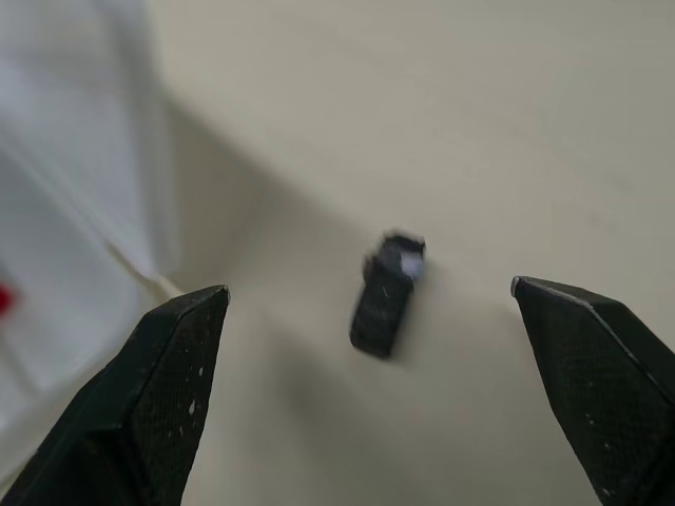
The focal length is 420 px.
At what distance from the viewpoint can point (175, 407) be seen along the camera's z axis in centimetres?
6.9

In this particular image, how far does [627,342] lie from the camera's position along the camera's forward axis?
6.4 centimetres

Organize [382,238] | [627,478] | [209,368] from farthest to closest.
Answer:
[382,238] → [209,368] → [627,478]

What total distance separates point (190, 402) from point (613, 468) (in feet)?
0.24

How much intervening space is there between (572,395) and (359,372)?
0.205 ft

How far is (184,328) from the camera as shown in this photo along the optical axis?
73 millimetres

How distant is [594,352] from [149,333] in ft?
0.25

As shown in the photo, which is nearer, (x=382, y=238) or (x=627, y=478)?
(x=627, y=478)

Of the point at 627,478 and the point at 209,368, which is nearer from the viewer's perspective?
the point at 627,478

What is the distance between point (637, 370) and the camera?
0.06 metres

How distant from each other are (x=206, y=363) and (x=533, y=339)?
0.238 ft

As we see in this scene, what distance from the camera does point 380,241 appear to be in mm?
144

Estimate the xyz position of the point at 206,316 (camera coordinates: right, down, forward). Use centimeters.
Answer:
(-2.5, 1.3, 8.4)

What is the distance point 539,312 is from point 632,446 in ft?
0.10

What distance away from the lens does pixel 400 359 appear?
0.13 meters

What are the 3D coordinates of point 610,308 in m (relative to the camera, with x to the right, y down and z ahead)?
(0.048, 0.010, 0.071)

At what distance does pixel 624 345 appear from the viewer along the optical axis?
0.06 metres

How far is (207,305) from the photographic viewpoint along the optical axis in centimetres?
8.5

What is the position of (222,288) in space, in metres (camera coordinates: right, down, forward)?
(-0.026, 0.008, 0.099)

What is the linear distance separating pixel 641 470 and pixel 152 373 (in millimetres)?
74

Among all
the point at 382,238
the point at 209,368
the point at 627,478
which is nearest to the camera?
the point at 627,478

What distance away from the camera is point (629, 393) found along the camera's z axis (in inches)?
2.45

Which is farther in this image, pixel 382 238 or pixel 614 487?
pixel 382 238
